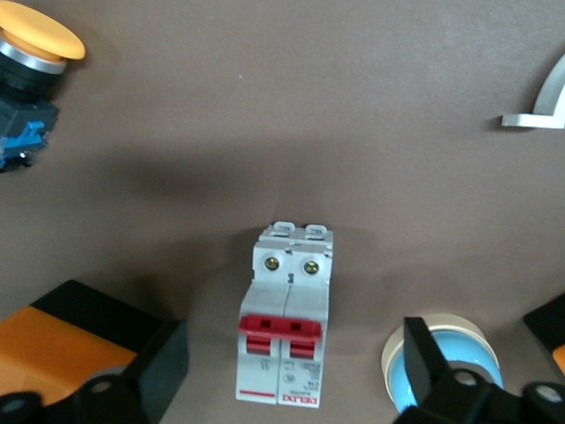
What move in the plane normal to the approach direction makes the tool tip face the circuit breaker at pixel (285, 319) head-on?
left by 0.3 cm, then up by 0.9 cm
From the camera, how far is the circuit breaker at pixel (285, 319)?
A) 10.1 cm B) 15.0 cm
B
